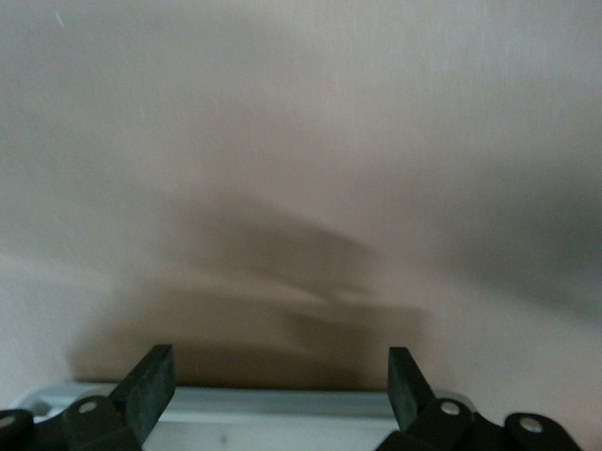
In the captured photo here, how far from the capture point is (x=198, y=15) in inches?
5.83

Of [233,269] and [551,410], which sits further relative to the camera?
[551,410]

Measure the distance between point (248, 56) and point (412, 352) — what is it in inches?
7.41

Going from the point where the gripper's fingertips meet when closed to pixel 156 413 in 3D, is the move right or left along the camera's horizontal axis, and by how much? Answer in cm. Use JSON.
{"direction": "left", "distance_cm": 4.4}

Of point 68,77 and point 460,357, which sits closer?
point 68,77

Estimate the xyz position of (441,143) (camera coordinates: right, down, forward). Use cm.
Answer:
(6.3, -4.0, 16.6)

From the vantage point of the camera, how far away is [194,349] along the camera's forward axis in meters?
0.231

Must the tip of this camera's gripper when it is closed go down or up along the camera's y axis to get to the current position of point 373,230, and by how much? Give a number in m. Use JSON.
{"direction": "up", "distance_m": 0.062}

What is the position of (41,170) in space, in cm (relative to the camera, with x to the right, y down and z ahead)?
(-13.2, -3.0, 18.1)

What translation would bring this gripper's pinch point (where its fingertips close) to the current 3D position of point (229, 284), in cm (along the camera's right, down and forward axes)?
(-3.2, -3.1, 4.3)

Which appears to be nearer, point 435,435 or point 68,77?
point 435,435

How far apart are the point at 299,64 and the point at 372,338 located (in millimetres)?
158

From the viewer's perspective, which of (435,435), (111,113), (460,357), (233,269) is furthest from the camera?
(460,357)

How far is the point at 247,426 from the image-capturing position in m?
0.235

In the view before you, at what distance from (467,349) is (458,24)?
0.177 meters

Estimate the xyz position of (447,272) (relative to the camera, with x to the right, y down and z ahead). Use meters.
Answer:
(0.078, 0.024, 0.197)

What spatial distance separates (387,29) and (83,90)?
5.35 inches

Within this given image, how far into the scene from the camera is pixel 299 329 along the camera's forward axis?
220 millimetres

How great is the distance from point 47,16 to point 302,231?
0.473ft

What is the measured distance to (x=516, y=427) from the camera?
0.311 feet

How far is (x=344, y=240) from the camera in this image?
0.626ft

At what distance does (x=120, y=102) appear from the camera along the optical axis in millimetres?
165

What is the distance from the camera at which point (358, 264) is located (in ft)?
0.647

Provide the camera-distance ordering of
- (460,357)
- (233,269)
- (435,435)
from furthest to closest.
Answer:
1. (460,357)
2. (233,269)
3. (435,435)

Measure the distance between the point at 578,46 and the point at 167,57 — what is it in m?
0.170

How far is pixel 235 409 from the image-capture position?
22.6 centimetres

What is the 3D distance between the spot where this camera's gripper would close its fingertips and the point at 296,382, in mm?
85
